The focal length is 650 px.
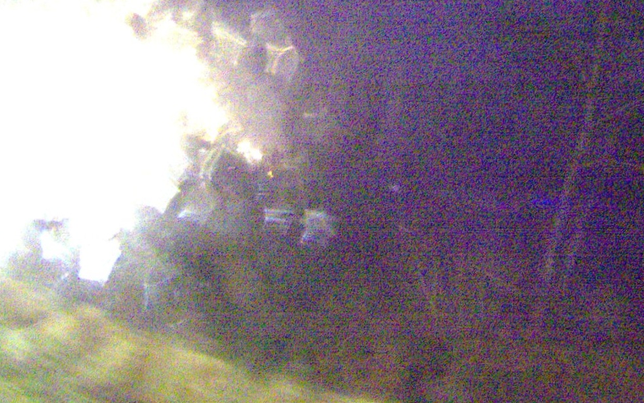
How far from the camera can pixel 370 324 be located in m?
25.0

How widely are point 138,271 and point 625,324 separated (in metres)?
19.2

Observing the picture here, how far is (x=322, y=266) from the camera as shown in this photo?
99.6 ft

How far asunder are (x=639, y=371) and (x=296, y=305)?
12376 mm

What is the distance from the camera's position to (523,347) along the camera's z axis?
21.6 meters

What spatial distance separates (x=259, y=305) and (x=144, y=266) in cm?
644

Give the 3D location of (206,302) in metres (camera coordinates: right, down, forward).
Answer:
(-3.56, 2.97, 19.92)

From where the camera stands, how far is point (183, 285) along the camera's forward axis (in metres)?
19.9

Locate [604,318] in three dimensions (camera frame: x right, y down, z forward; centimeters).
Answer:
(983, 393, 2328)

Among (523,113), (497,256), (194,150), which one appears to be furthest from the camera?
(523,113)

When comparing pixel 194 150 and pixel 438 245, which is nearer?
pixel 438 245

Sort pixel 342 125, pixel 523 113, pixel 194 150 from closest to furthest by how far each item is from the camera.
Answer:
pixel 194 150 < pixel 523 113 < pixel 342 125

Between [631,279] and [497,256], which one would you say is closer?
[497,256]

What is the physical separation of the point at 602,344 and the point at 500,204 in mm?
6167

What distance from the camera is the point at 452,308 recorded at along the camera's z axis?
23.5m

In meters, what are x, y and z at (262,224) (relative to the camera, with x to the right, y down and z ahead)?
(-2.73, 0.99, 29.43)

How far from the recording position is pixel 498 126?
3776cm

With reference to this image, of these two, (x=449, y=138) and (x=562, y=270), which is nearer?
(x=562, y=270)

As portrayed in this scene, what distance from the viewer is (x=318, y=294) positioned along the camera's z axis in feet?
94.6

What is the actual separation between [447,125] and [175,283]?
76.0ft

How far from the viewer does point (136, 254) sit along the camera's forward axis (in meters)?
18.8

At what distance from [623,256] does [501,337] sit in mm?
7112

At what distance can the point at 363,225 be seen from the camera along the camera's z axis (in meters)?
31.3
